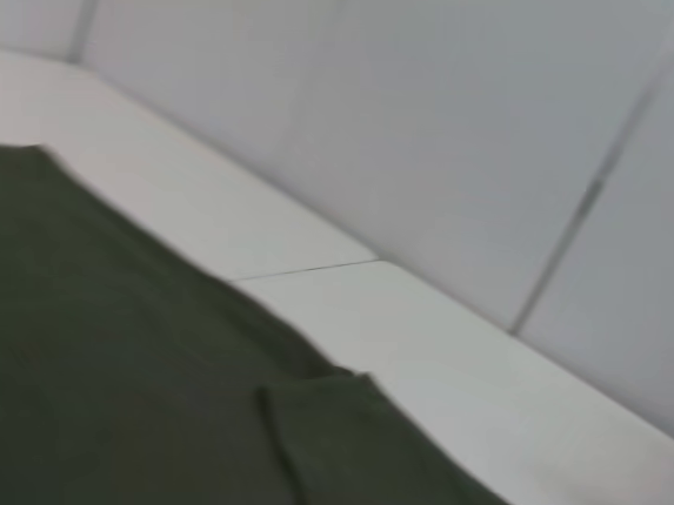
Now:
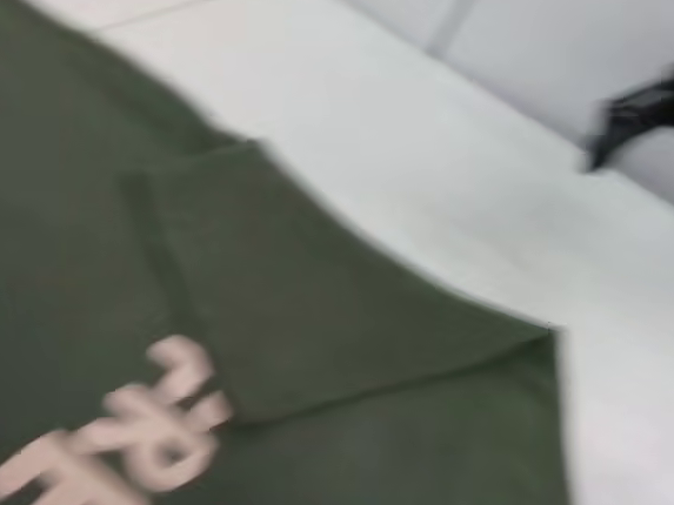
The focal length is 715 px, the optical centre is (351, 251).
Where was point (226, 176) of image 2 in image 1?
[333, 399]
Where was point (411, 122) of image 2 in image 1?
[496, 382]
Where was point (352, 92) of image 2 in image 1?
[442, 350]
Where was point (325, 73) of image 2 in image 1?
[417, 332]
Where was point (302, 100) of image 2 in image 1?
[398, 350]
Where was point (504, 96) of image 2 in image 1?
[583, 374]
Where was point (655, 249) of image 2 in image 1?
out of view
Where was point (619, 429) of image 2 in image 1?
out of view
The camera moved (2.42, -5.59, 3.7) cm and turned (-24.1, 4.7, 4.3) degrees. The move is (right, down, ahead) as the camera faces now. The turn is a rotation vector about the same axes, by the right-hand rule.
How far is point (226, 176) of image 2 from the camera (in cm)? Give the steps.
In image 1: (333, 399)
Lens distortion: small
Without the rotation = (333, 399) rotated by (24.1, -4.7, -4.3) degrees = (273, 97)
Disparity in y = 97 - 176 = -79 px
Pixels from centre = 97 - 251 = -154 px
Depth = (focal length × move down - pixels from centre × move ahead) / disparity = (715 × (-5.59) - (-154) × 3.7) / (-79) = (-3996.85 - (-569.8)) / (-79) = -3427.05 / (-79) = 43.4 cm
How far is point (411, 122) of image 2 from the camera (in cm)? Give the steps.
In image 1: (496, 382)
Lens distortion: small
Without the rotation = (496, 382) rotated by (24.1, -4.7, -4.3) degrees = (435, 68)
Disparity in y = 68 - 122 = -54 px
Pixels from centre = 68 - 251 = -183 px
Depth = (focal length × move down - pixels from centre × move ahead) / disparity = (715 × (-5.59) - (-183) × 3.7) / (-54) = (-3996.85 - (-677.1)) / (-54) = -3319.75 / (-54) = 61.5 cm
